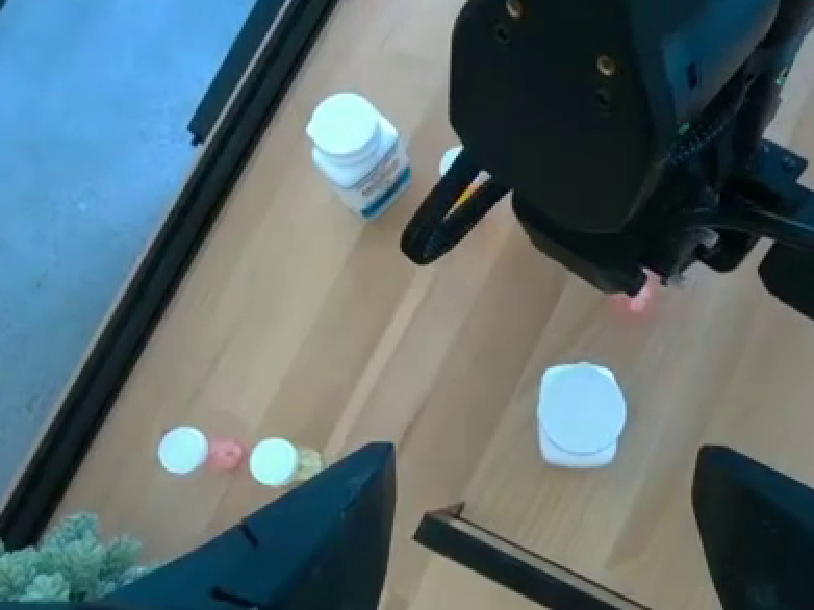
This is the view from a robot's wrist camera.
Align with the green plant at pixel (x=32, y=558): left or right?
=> left
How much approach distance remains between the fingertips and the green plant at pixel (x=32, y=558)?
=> approx. 7.4 inches
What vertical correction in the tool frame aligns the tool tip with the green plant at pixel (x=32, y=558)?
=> down 6.0 inches
